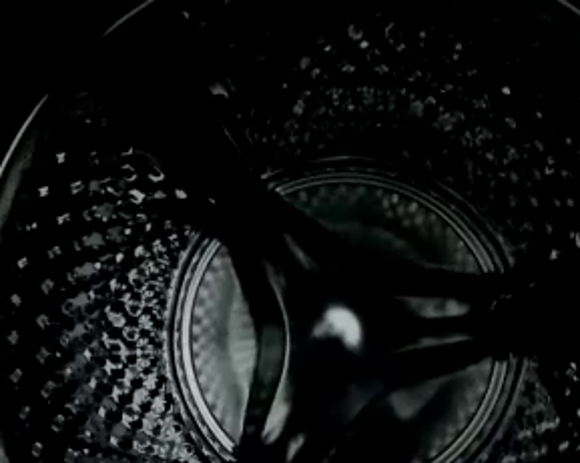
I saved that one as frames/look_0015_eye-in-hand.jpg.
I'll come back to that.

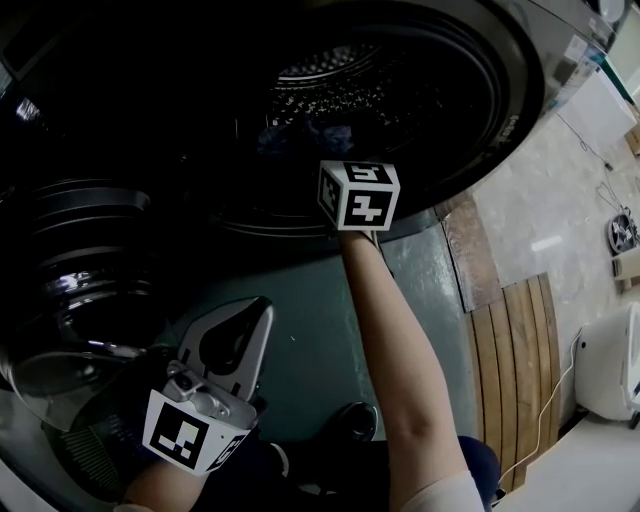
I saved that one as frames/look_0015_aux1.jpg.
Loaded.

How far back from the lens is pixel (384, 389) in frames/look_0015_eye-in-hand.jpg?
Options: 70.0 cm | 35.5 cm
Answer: 35.5 cm
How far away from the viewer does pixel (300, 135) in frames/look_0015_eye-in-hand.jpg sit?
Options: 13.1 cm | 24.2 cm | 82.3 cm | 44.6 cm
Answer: 44.6 cm
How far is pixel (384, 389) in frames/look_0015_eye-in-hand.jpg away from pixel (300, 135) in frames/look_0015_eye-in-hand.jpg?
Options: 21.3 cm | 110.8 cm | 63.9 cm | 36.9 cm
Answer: 36.9 cm
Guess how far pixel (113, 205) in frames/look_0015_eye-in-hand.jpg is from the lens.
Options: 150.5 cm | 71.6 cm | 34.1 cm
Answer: 34.1 cm
